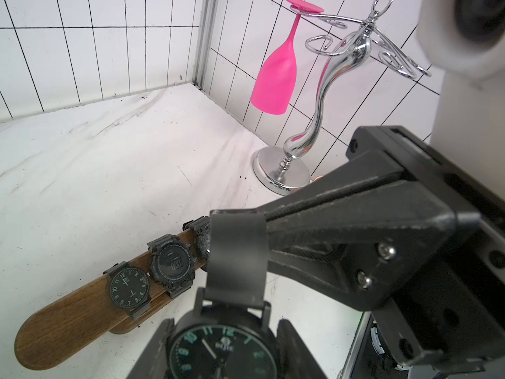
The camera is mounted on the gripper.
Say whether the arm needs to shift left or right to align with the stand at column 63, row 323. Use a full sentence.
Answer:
The lateral correction needed for the stand at column 63, row 323 is to the left.
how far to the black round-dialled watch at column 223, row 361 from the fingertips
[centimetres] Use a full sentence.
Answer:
The black round-dialled watch at column 223, row 361 lies roughly 1.9 cm from the fingertips.
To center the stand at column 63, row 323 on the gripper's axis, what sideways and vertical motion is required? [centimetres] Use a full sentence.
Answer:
Aligning the claw with the stand at column 63, row 323 in gripper coordinates takes 14.2 cm to the left and 9.7 cm down.
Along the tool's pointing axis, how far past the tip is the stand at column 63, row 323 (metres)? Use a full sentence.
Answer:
Counting only the direction the gripper points, the stand at column 63, row 323 is ahead of the jaw tips by 0.073 m.
